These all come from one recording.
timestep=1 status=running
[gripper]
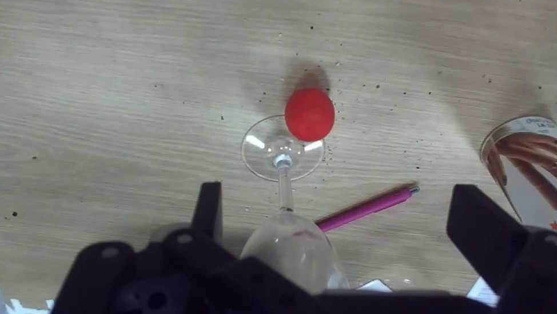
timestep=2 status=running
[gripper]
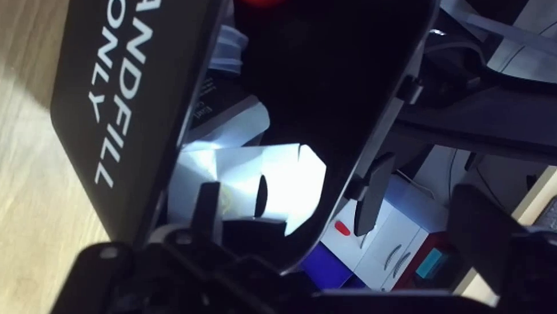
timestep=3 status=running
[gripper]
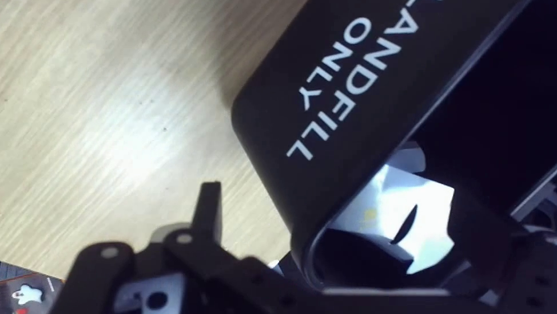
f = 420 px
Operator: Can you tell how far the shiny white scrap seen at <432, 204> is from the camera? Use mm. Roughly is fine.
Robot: 247 mm
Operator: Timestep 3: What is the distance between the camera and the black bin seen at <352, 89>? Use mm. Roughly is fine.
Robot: 220 mm
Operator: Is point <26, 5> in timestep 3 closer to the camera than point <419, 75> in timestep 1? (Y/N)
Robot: Y
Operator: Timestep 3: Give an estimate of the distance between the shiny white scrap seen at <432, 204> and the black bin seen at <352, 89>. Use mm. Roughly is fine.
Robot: 84 mm
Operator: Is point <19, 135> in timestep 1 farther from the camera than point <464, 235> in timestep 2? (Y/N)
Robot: Y
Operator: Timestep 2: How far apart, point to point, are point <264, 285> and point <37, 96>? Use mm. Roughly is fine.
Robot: 243 mm
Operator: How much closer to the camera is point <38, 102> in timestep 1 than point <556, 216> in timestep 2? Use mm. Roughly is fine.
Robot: 1481 mm
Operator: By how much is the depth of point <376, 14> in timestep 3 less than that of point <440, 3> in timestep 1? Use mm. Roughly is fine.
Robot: 86 mm
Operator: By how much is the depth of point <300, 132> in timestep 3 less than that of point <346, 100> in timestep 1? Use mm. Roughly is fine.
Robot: 129 mm
